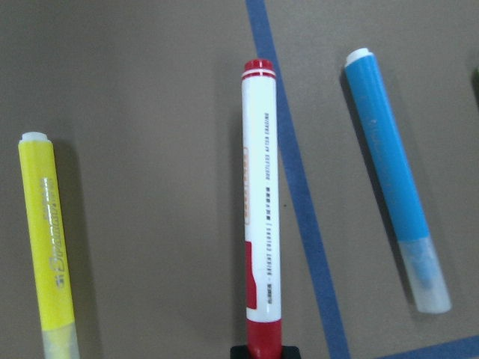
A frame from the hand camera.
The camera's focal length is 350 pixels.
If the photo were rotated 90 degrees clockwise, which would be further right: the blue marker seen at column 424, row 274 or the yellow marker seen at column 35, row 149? The yellow marker
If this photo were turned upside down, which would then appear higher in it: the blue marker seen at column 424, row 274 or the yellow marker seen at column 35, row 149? The blue marker
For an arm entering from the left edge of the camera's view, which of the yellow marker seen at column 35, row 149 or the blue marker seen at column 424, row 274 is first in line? The yellow marker
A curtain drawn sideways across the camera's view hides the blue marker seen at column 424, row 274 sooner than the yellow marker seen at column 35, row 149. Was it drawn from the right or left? Right
